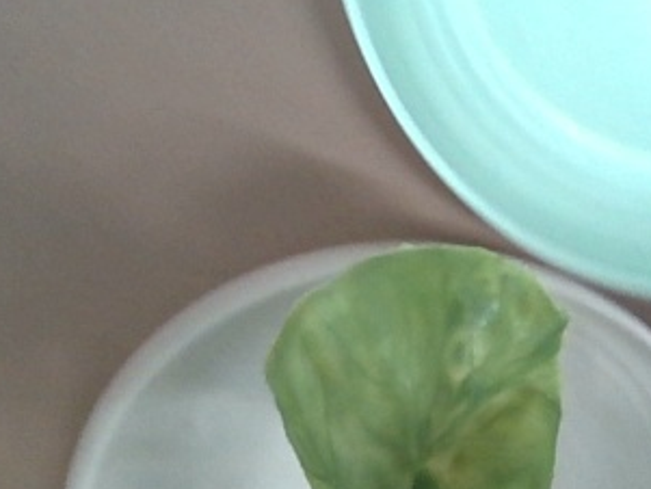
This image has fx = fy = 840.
How much distance lies between the lettuce at [429, 405] and point [24, 195], point to point in cm? 14.7 centimeters
I'd like the distance from the camera to point [219, 275]. I need it in cm. 24.7 centimeters
point [24, 195] or the lettuce at [429, 405] nearer to camera The lettuce at [429, 405]
What's the z-distance of point [446, 332] from the camera in cm? 15.3 centimeters
Could you estimate how far point [427, 262] is from the camera in cm? 16.1 centimeters
